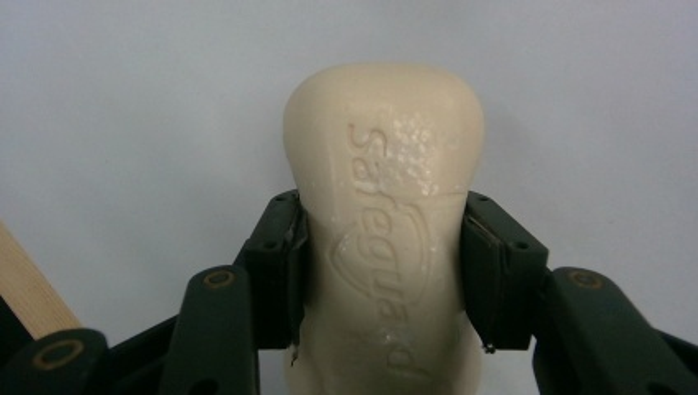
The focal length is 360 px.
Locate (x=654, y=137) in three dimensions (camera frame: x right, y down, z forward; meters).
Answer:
(0.126, -0.025, 0.146)

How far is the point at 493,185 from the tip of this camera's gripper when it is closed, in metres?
0.06

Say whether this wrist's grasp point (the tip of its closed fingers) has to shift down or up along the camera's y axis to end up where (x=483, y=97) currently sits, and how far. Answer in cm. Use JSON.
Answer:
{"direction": "up", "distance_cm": 4.8}

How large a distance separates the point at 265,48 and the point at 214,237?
3.22 inches

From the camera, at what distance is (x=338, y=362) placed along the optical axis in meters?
0.07

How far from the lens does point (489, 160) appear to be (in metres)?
0.15

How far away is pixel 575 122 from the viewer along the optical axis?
0.15 m

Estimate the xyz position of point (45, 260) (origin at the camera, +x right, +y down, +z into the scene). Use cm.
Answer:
(-12.2, 2.6, 14.3)

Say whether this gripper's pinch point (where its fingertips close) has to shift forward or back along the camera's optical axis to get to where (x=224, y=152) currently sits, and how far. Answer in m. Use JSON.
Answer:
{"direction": "forward", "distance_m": 0.035}

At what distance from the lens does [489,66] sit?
14.9 cm

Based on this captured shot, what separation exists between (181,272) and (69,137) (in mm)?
74

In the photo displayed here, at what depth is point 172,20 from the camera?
5.99 inches

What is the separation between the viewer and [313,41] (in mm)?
151

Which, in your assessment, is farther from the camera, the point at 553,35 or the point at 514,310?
the point at 553,35

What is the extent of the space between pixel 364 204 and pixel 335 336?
0.03 m

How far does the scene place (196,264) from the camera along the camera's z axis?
5.65 inches

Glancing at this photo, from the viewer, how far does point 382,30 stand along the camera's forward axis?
151mm

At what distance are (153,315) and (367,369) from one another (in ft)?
0.36

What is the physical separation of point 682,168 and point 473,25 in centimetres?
10.3

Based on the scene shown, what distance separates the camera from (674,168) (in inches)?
5.69

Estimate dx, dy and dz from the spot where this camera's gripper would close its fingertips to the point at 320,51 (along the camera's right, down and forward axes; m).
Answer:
(-0.021, -0.068, 0.038)

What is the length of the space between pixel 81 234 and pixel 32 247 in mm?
20

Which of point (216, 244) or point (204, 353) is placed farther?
point (216, 244)

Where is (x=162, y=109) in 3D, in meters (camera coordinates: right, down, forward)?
(-0.078, -0.037, 0.149)
